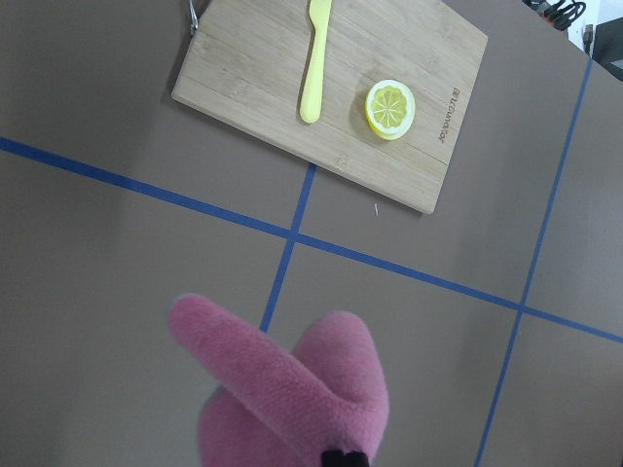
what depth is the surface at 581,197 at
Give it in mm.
714 mm

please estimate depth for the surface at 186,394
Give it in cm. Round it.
45 cm

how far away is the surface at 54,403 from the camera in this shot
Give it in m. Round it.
0.40 m

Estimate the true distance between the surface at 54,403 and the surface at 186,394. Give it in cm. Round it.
12 cm

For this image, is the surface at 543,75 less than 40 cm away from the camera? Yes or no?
no

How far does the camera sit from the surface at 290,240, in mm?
491 mm

